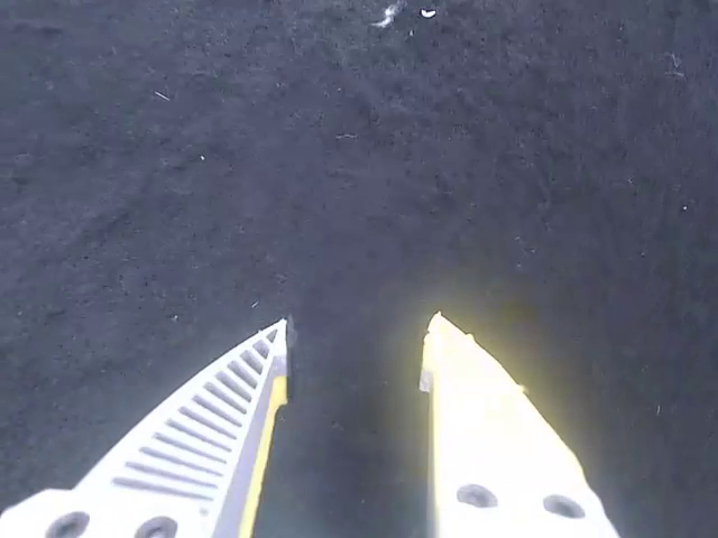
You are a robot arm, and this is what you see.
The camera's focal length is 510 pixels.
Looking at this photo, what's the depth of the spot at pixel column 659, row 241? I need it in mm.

That's 206 millimeters.

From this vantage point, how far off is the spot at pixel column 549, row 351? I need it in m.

0.192 meters.

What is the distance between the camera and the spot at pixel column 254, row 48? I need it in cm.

Approximately 18.1 centimeters.

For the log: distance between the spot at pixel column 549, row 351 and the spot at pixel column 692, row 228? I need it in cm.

Somewhere around 8.2 centimeters.

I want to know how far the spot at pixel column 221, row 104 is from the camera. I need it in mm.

Its depth is about 177 millimeters.

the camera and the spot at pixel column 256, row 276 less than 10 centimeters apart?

No

